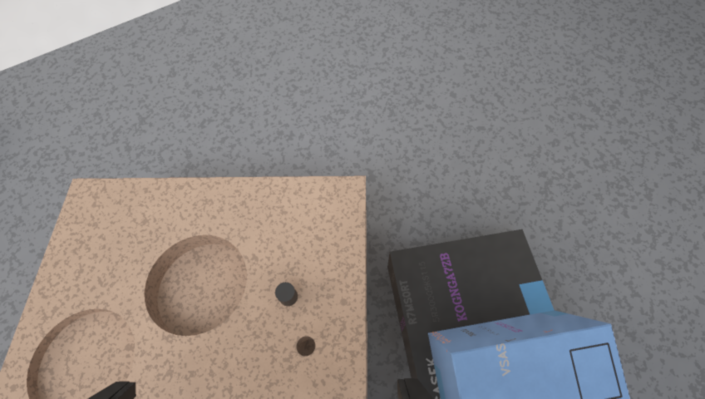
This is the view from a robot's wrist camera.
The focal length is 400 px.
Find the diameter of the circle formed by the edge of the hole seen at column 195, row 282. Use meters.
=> 0.04 metres
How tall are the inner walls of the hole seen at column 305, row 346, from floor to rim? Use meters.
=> 0.01 metres
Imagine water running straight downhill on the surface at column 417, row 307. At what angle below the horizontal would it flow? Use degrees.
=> 0°
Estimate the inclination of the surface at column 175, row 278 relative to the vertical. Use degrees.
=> 90°
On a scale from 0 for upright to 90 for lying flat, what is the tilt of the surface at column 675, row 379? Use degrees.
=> 90°
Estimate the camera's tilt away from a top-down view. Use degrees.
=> 27°
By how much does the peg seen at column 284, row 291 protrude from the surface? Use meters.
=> 0.01 metres
